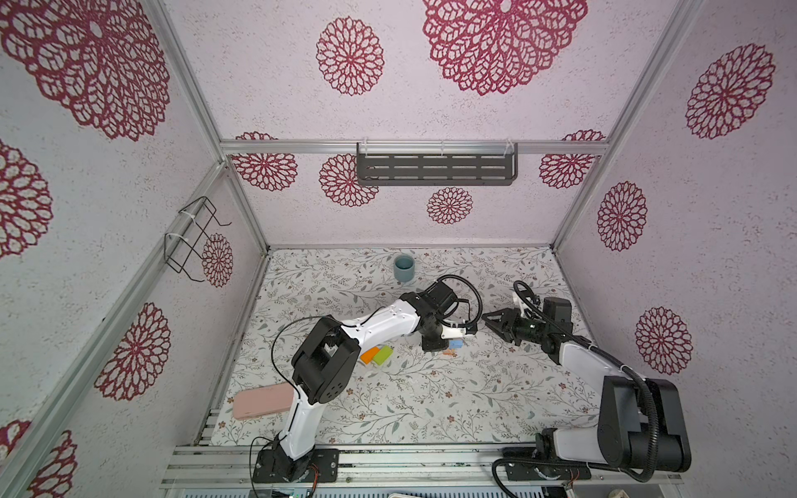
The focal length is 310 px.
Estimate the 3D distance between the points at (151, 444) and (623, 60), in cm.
148.9
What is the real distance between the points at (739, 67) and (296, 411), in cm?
109.2
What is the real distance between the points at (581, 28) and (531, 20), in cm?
12.7
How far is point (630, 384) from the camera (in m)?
0.458
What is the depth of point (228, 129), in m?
0.916
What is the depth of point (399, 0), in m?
0.703
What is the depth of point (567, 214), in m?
1.161
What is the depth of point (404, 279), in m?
1.120
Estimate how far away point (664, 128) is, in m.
0.782
